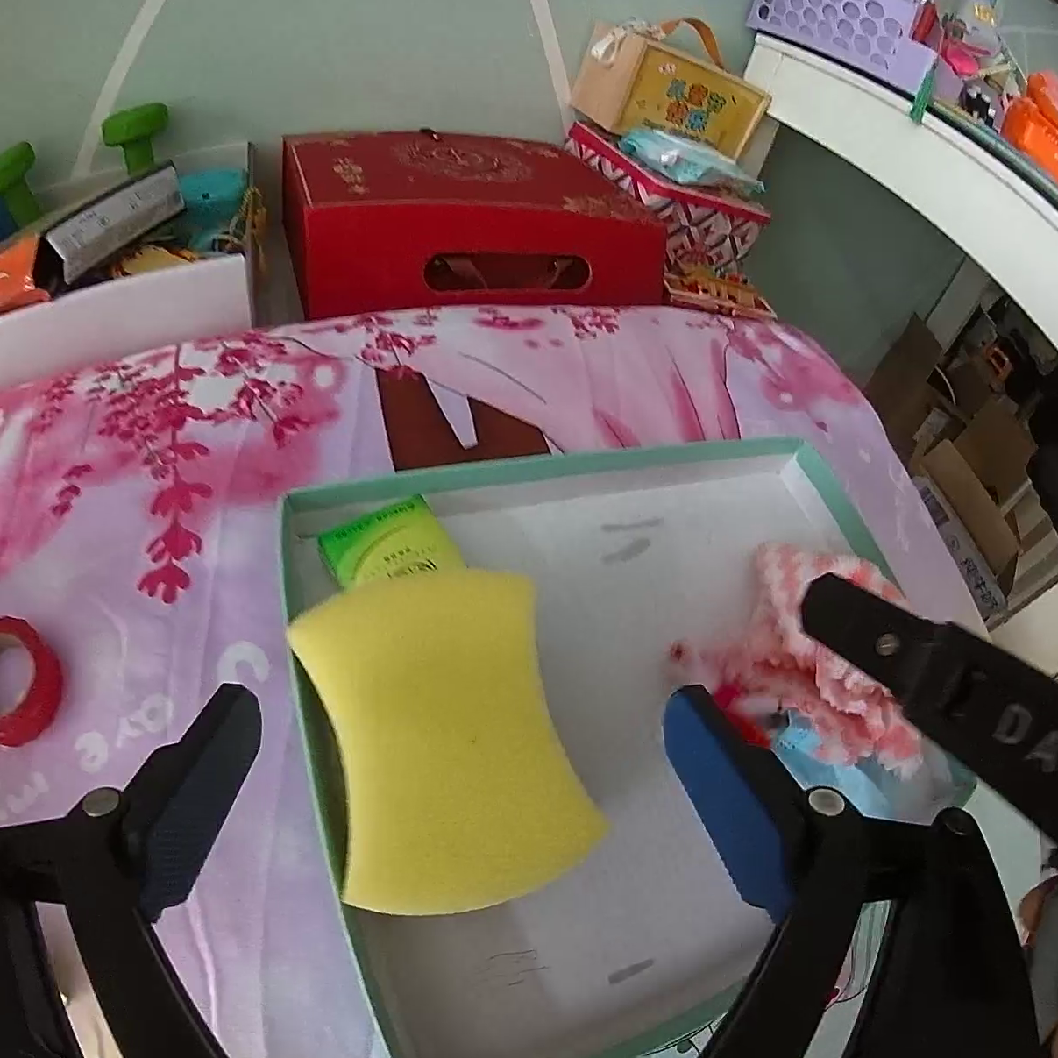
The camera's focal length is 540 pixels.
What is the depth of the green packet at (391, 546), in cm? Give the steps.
Actual size ≈ 4.8 cm
Opposite edges: (327, 568), (444, 529)
Size in the image = √((444 - 327)² + (568 - 529)²) = 123 px
Depth = focal length × actual size / size in the image = 540 × 4.8 / 123 = 21.1 cm
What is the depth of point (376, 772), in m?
0.133
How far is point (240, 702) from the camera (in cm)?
9.9
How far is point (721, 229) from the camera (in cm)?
48.9
